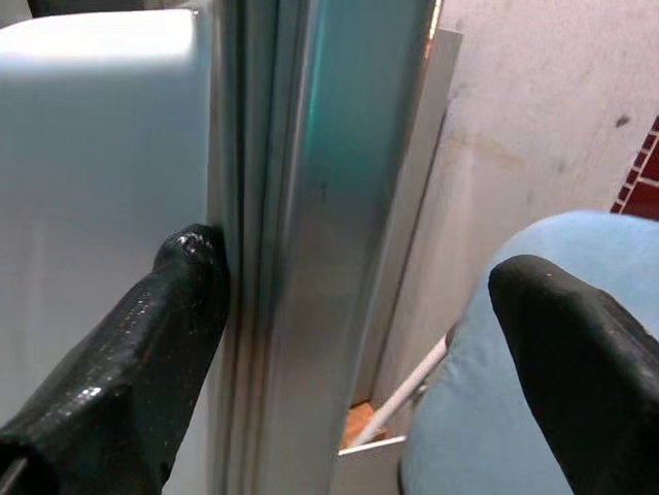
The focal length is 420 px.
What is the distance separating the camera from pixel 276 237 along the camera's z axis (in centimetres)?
8.0

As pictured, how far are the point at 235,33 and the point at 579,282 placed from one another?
78 mm

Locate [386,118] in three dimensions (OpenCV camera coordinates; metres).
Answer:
(0.010, -0.023, 0.077)

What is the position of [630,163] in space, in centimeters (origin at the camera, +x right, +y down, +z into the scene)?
(35.8, -9.7, 49.8)

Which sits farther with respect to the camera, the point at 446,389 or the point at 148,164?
the point at 446,389

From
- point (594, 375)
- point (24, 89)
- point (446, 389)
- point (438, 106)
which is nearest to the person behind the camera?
point (594, 375)

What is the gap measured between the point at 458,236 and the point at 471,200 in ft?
0.24

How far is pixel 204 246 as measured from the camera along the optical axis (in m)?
0.09

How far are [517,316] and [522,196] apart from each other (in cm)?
60.5

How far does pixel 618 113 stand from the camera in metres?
0.51

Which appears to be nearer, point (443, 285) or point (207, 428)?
point (207, 428)

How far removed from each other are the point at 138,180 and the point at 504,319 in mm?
92

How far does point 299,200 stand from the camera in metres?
0.08

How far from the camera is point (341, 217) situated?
83 millimetres

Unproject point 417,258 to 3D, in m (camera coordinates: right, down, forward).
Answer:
(0.172, 0.029, 0.844)

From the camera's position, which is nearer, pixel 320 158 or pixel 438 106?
pixel 320 158

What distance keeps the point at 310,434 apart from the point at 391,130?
8.3cm

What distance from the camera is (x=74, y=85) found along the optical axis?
8.9 centimetres

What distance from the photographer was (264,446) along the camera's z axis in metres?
0.11

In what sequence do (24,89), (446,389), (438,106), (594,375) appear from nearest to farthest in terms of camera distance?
(594,375), (24,89), (446,389), (438,106)

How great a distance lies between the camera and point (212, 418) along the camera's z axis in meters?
0.11

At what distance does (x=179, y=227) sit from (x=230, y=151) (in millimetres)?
32

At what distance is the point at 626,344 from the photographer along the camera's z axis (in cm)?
6.3
